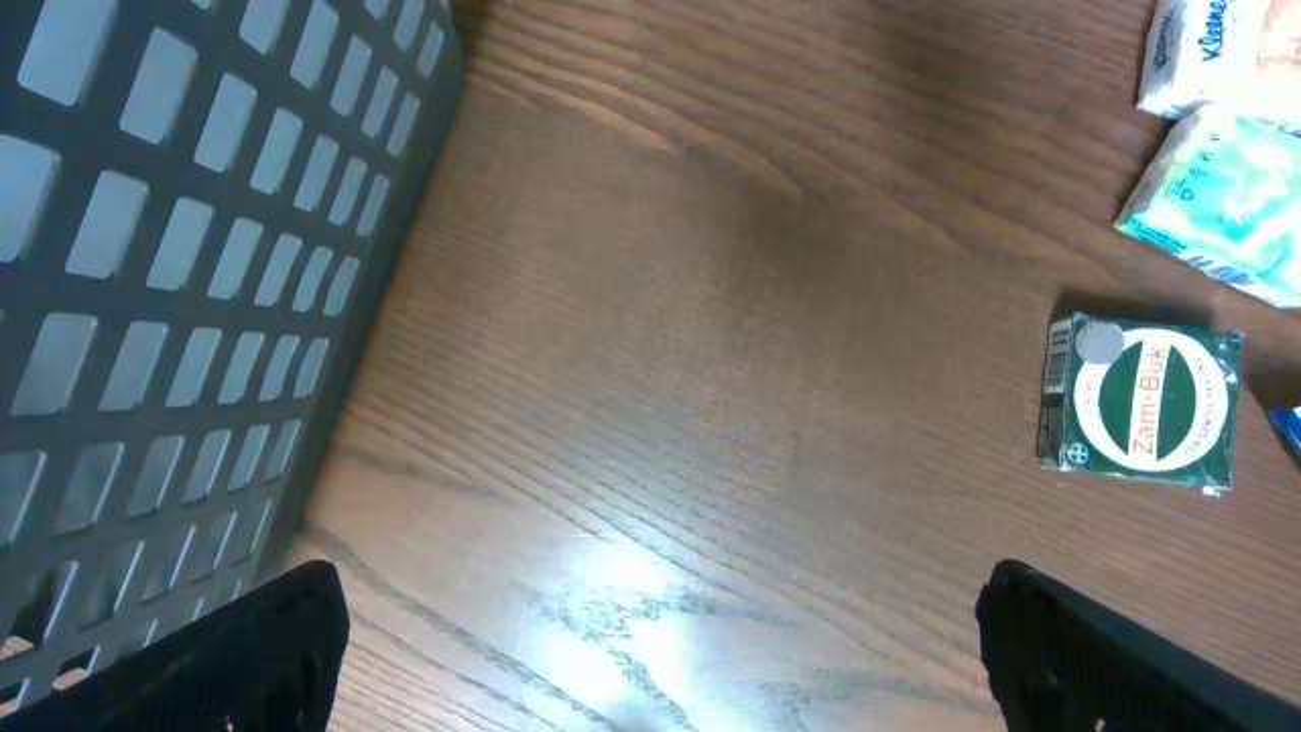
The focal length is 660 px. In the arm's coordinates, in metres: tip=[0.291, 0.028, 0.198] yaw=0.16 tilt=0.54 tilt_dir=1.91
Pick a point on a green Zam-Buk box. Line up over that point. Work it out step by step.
Green Zam-Buk box: pixel (1141, 377)
Where the gripper would land: (700, 477)
Error right in the picture ≈ 0.173 m
Error up in the picture ≈ 0.045 m
Picture right, in the arm's axes = (cos(yaw), sin(yaw)) = (cos(0.16), sin(0.16)) = (0.987, 0.159)
Picture up, in the arm's axes = (-sin(yaw), cos(yaw)) = (-0.159, 0.987)
Move = error right × picture right + error up × picture up = 0.173 × (0.987, 0.159) + 0.045 × (-0.159, 0.987) = (0.164, 0.072) m
New position = tip + move = (0.291, 0.028) + (0.164, 0.072) = (0.455, 0.100) m
Length of the move = √(0.164² + 0.072²) = 0.179 m
Lined up already (within 0.02 m)? 0.179 ≥ 0.02, so no
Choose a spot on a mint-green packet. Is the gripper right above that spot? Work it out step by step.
Mint-green packet: pixel (1212, 206)
Where the gripper would land: (700, 477)
Error right in the picture ≈ 0.198 m
Error up in the picture ≈ 0.111 m
Picture right, in the arm's axes = (cos(yaw), sin(yaw)) = (cos(0.16), sin(0.16)) = (0.987, 0.159)
Picture up, in the arm's axes = (-sin(yaw), cos(yaw)) = (-0.159, 0.987)
Move = error right × picture right + error up × picture up = 0.198 × (0.987, 0.159) + 0.111 × (-0.159, 0.987) = (0.178, 0.141) m
New position = tip + move = (0.291, 0.028) + (0.178, 0.141) = (0.469, 0.169) m
Length of the move = √(0.178² + 0.141²) = 0.227 m
Lined up (within 0.02 m)? 0.227 ≥ 0.02, so no
